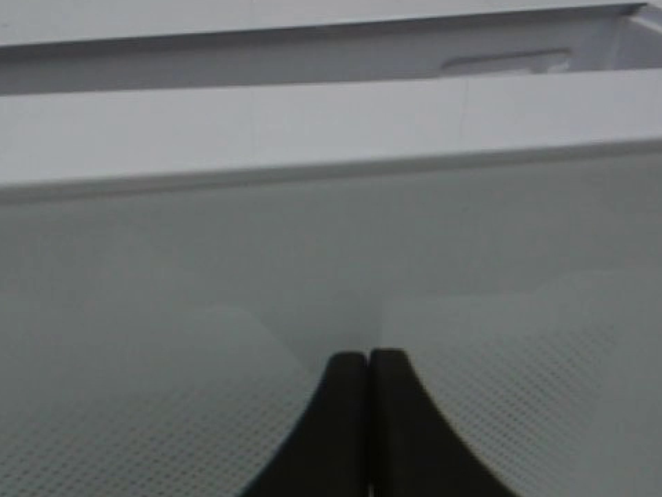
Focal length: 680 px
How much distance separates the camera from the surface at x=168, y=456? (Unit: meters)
I'd say 0.129 m.
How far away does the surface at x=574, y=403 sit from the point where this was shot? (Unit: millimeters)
Roughly 149 mm from the viewpoint.
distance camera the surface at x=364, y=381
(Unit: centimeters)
About 10.6 cm.
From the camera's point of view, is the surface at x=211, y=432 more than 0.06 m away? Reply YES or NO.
YES
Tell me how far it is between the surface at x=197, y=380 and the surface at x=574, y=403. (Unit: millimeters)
Best guess: 82 mm.
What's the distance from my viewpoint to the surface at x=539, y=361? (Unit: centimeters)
Depth: 13.9 cm.
